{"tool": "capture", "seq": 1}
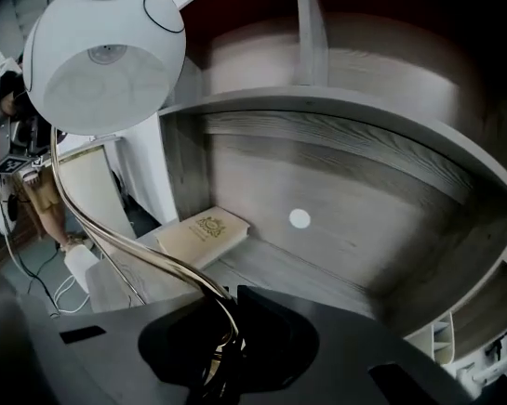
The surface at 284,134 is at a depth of 0.27 m.
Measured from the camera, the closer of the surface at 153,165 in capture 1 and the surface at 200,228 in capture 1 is the surface at 200,228 in capture 1.
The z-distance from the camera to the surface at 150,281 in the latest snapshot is 0.27 m.
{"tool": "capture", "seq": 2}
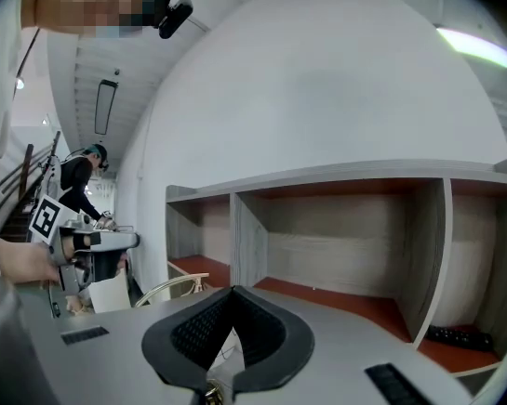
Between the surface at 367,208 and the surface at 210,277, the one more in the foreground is the surface at 367,208.
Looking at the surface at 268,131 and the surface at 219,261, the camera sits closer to the surface at 268,131.
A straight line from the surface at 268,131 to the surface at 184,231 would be 0.44 m long.
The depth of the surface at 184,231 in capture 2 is 0.47 m.
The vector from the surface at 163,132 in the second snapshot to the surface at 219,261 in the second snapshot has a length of 0.98 m.
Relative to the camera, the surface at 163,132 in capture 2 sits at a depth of 0.85 m.
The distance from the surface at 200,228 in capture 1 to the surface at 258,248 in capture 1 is 0.18 m.
